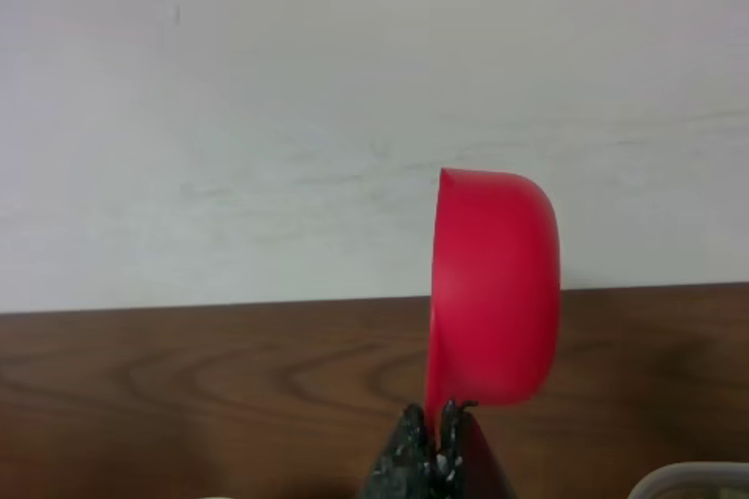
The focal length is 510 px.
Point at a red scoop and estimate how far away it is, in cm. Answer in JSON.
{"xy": [494, 299], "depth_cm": 9.4}
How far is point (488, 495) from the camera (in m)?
0.066
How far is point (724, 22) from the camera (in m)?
0.321
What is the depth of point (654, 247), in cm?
43.2
